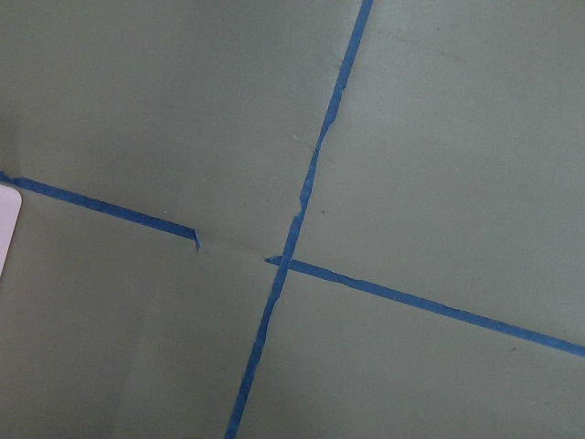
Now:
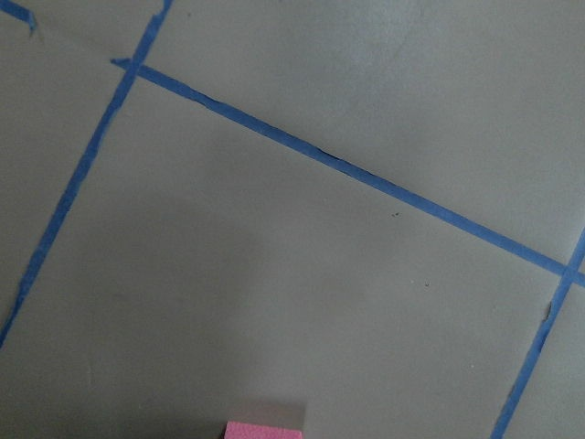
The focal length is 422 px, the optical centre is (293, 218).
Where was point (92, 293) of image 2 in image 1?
out of view
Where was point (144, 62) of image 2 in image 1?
[293, 257]
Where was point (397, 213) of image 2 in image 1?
[516, 348]
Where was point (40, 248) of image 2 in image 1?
[231, 426]
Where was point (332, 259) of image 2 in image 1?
[469, 395]
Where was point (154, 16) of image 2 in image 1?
[294, 217]
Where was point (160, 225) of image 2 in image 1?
[325, 391]
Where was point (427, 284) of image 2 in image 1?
[549, 403]
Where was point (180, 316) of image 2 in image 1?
out of view
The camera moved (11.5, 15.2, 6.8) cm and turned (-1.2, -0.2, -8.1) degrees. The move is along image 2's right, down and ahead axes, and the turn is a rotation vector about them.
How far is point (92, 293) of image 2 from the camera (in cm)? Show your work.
In image 1: out of view, so can't triangulate
Depth ≈ 33.3 cm
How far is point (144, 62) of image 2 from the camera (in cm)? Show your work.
In image 1: (293, 257)
Lens distortion: small
Corrected for the turn = (293, 257) rotated by (1.2, 0.2, 8.1) degrees = (290, 248)
Disparity in y = 248 - 62 = 186 px
Pixels from centre = 248 - 218 = 30 px
Depth = (focal length * move down - pixels from centre * move ahead) / disparity = (422 * 15.2 - 30 * 6.8) / 186 = (6414.4 - 204) / 186 = 6210.4 / 186 = 33.4 cm
